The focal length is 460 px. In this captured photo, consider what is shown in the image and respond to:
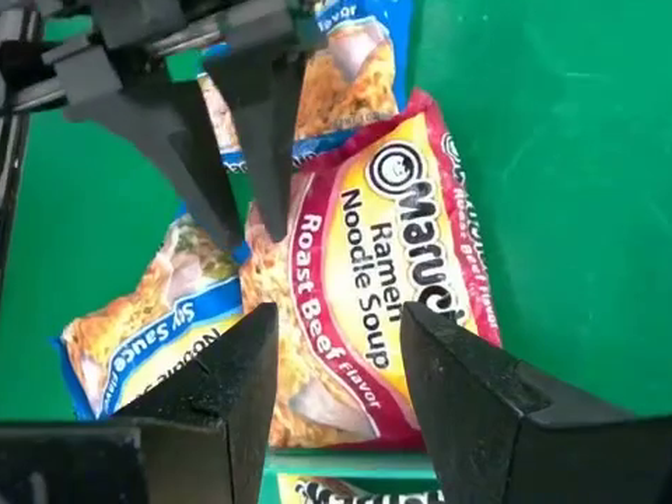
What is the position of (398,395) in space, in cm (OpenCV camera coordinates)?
(2.4, 5.6, 18.0)

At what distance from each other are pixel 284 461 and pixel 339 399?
1.40 inches

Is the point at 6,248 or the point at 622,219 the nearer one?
the point at 622,219

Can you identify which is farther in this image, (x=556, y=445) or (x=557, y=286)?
(x=557, y=286)

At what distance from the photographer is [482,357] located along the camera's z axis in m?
0.077

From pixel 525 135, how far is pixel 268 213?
12.8 centimetres

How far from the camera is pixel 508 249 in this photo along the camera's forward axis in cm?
20.8

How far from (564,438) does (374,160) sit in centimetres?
14.8

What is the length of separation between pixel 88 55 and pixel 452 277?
0.496ft

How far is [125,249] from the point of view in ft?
1.004

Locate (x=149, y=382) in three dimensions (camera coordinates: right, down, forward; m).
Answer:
(-0.093, 0.065, 0.219)

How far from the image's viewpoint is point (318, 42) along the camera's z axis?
166mm

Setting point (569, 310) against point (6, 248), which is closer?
point (569, 310)

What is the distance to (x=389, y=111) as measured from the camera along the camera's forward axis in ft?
0.642

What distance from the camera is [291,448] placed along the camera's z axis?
0.199m

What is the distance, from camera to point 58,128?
375mm

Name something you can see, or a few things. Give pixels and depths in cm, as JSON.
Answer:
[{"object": "yellow-and-red Maruchan roast-beef packet", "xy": [380, 266], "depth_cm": 17.9}]

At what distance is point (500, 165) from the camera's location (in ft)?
0.714
